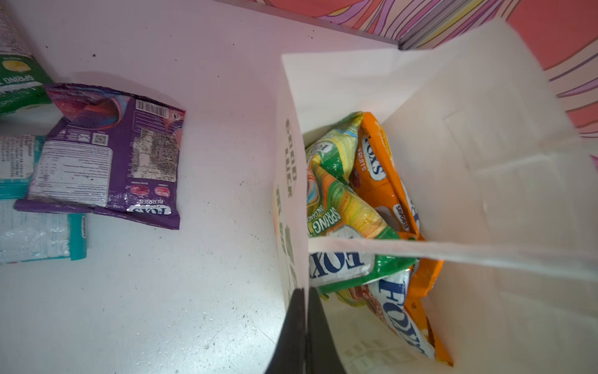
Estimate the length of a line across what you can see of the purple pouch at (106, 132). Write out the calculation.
True span: about 13.5 cm
Endpoints: (97, 213), (112, 89)
Span in pixels = sqrt((112 - 97)^2 + (213 - 89)^2) = 125 px
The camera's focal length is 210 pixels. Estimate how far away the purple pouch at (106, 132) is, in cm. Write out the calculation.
Distance from the camera = focal length * true span / span in pixels = 210 * 13.5 / 125 = 22.7 cm
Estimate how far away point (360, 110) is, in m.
0.182
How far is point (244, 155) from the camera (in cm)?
33.7
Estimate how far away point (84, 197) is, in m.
0.215
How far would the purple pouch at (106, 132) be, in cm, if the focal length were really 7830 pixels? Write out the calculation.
Distance from the camera = focal length * true span / span in pixels = 7830 * 13.5 / 125 = 845.6 cm
